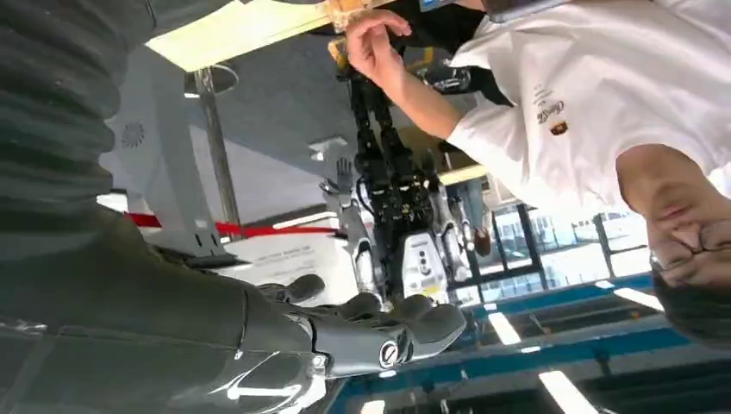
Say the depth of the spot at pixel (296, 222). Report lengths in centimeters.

758.2 cm.

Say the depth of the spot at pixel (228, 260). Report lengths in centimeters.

135.9 cm.

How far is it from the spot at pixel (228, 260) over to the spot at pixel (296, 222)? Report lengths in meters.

6.291 m.

